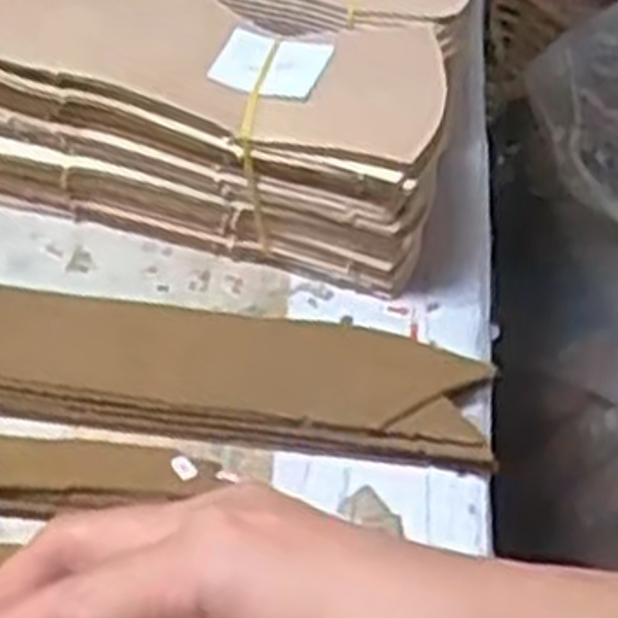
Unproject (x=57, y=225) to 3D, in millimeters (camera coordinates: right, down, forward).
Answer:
(-92, -30, 471)

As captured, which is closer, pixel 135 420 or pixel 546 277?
pixel 135 420

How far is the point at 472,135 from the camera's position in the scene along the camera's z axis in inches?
20.39

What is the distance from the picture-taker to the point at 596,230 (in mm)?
674

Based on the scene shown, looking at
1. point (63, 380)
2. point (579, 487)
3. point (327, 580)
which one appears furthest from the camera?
point (579, 487)

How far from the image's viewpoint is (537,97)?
735 mm

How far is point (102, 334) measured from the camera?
0.416 meters

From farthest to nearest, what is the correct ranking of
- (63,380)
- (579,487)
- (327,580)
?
(579,487)
(63,380)
(327,580)

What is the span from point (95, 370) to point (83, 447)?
0.094 ft

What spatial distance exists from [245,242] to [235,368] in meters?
0.063

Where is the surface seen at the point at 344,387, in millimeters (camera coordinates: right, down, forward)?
(11, 24, 405)

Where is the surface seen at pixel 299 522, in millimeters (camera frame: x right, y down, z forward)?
(-2, 49, 311)

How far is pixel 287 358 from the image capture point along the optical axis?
410 mm

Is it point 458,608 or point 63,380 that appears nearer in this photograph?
point 458,608

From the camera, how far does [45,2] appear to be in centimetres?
43.8

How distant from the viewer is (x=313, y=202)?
16.77 inches

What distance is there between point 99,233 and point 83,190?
0.060 ft

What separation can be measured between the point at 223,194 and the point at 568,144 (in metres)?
0.302

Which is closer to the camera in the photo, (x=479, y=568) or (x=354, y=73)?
(x=479, y=568)

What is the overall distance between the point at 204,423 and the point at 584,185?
33.5 cm

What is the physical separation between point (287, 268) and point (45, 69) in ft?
0.356

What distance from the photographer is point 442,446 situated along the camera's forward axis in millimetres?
403

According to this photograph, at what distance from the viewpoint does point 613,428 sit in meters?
0.633
